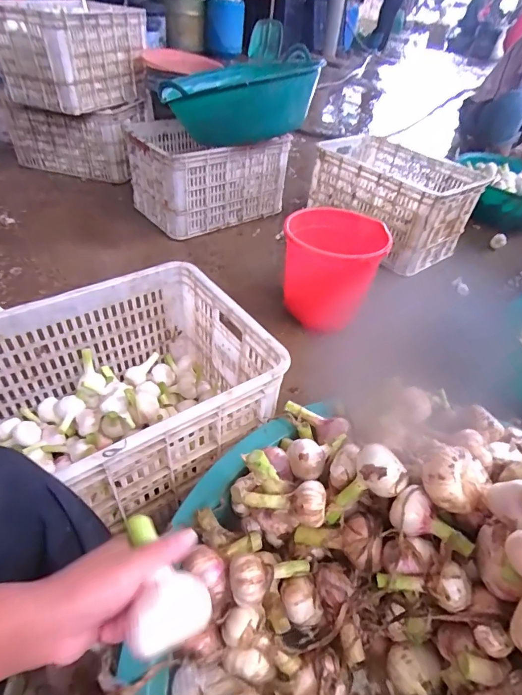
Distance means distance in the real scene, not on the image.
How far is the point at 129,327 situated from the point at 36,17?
4.542ft

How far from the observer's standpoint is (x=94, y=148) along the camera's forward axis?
5.721 feet

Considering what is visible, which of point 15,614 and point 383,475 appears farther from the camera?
point 383,475

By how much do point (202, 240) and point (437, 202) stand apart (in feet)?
2.616

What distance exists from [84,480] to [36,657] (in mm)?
223

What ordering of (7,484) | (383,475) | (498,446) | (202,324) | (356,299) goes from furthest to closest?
(356,299) → (202,324) → (498,446) → (383,475) → (7,484)

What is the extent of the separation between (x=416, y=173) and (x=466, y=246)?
13.74 inches

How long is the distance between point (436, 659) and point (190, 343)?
717mm

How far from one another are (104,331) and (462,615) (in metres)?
0.709

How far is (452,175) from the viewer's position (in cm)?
148.2

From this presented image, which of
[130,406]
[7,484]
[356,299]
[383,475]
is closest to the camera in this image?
[7,484]

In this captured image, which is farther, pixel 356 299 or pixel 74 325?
pixel 356 299

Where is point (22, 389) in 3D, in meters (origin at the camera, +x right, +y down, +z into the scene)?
(-0.450, 0.079, 0.737)

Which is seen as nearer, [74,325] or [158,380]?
[74,325]

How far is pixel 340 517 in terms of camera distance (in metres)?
0.448

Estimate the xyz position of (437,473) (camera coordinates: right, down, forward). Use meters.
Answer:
(0.172, 0.124, 0.382)

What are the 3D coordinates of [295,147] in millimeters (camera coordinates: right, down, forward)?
(215, -1264, 2519)

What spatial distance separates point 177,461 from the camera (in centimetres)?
58.8

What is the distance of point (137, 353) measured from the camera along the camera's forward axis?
862 millimetres

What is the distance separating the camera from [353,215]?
3.632ft

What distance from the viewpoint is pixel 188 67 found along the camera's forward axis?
74.04 inches

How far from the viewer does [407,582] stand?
1.244 feet

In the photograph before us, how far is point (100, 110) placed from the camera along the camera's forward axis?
5.279 ft
